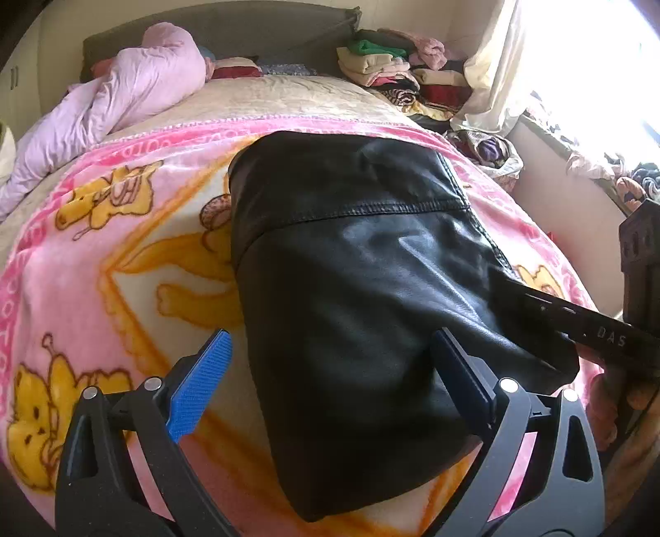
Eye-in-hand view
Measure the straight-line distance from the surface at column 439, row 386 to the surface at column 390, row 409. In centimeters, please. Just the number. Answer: 2.7
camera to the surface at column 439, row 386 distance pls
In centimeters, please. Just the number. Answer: 10.5
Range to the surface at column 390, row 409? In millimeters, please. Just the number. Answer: 97
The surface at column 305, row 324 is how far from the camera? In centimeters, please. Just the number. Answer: 12.0
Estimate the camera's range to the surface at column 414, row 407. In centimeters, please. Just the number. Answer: 9.8
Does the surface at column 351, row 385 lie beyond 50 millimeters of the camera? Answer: Yes
